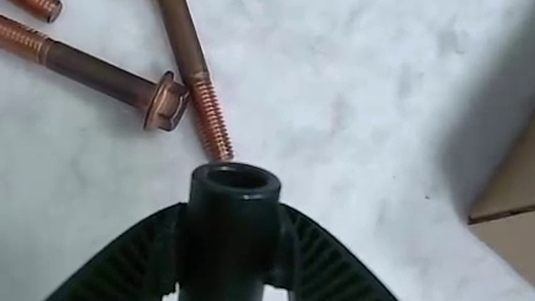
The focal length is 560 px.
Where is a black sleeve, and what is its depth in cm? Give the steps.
Location: (226, 286)
Edge pixels: (183, 249), (277, 260)
Size in pixels = √((277 − 183)² + (260 − 249)²) = 95 px
True size ≈ 2.1 cm
Depth = focal length × true size / size in pixels = 560 × 2.1 / 95 = 12.4 cm
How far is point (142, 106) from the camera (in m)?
0.175
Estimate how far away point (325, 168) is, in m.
0.193
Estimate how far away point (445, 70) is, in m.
0.216
